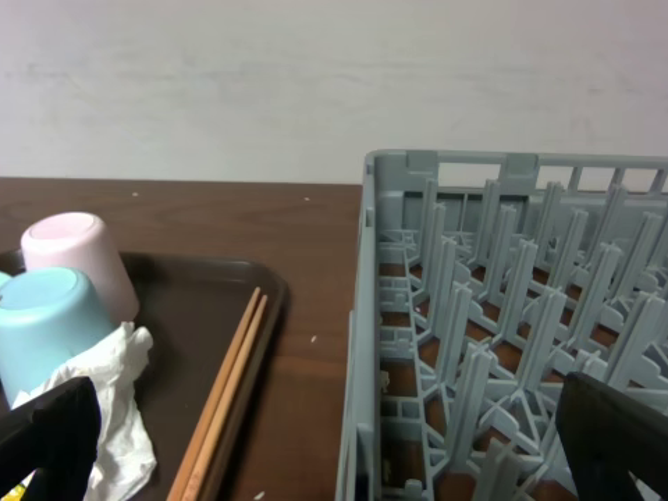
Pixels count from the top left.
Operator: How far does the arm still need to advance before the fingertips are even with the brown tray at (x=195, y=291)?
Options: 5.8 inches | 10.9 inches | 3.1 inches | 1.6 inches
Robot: 10.9 inches
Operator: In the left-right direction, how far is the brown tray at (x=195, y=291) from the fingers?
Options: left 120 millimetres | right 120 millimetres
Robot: left 120 millimetres
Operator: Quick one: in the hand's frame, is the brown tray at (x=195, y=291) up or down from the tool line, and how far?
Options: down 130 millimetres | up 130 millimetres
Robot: down 130 millimetres
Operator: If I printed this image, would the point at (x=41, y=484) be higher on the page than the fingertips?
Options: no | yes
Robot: no
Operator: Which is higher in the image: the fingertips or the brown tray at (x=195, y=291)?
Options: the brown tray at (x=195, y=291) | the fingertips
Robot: the brown tray at (x=195, y=291)
